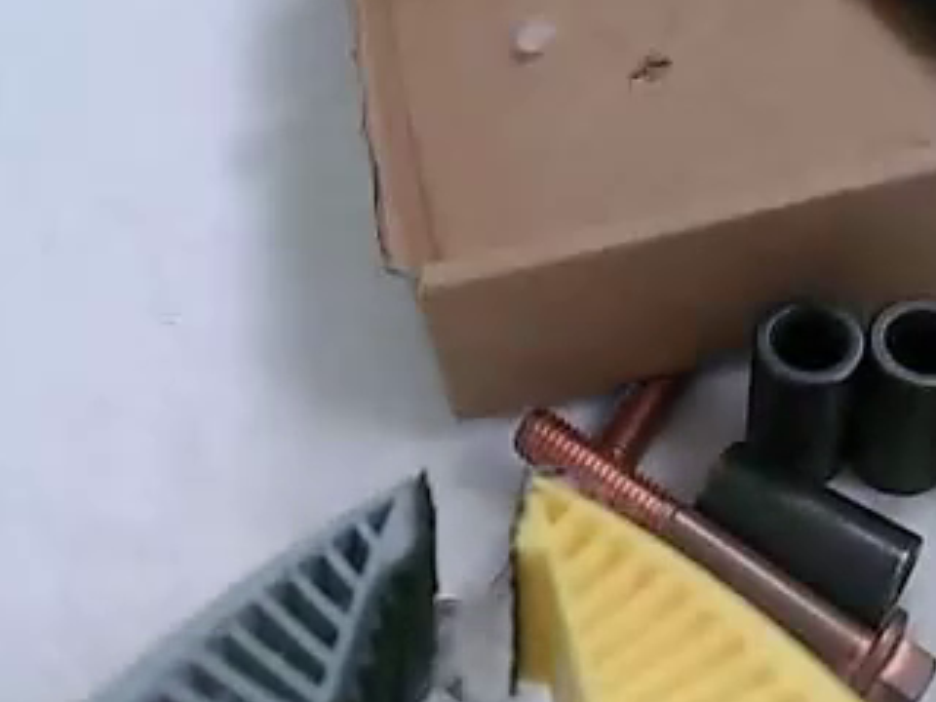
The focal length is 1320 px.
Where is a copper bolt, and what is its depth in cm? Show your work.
Location: (881, 662)
Endpoints: (540, 410), (926, 690)
Size in pixels = sqrt((926 - 540)^2 + (690 - 410)^2) = 477 px
Actual size ≈ 8.6 cm
Distance = focal length * actual size / size in pixels = 1320 * 8.6 / 477 = 23.8 cm
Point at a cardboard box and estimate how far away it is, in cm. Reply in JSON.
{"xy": [738, 130], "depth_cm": 31.6}
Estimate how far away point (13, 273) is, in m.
0.294
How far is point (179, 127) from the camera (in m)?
0.325
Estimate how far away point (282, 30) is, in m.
0.348
